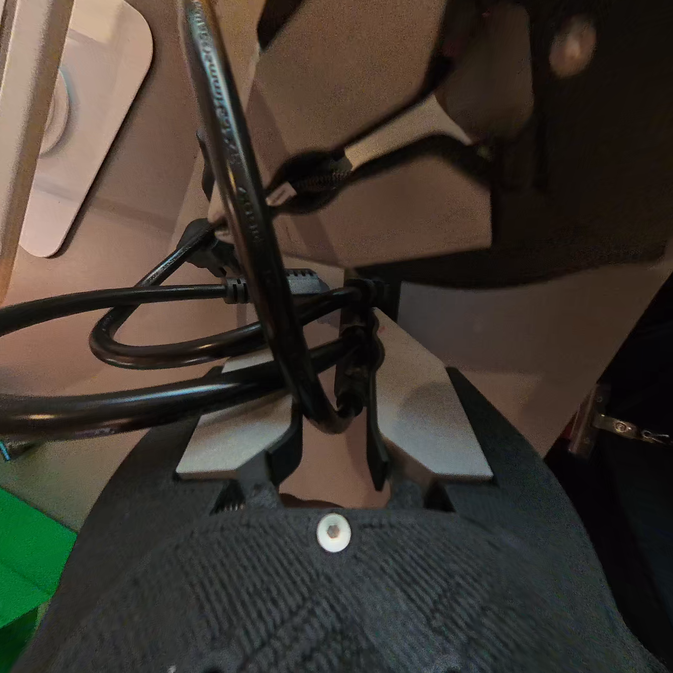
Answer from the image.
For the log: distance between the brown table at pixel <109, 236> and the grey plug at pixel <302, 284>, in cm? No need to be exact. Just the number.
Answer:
20
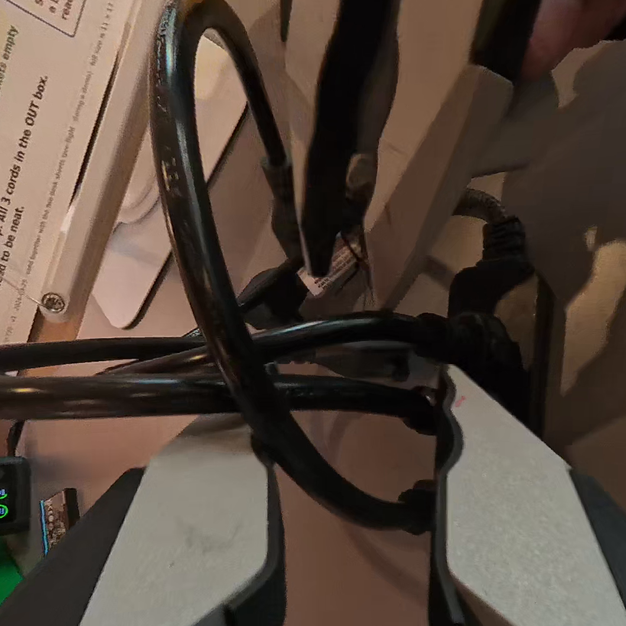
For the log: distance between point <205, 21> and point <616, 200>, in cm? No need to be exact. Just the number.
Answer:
16
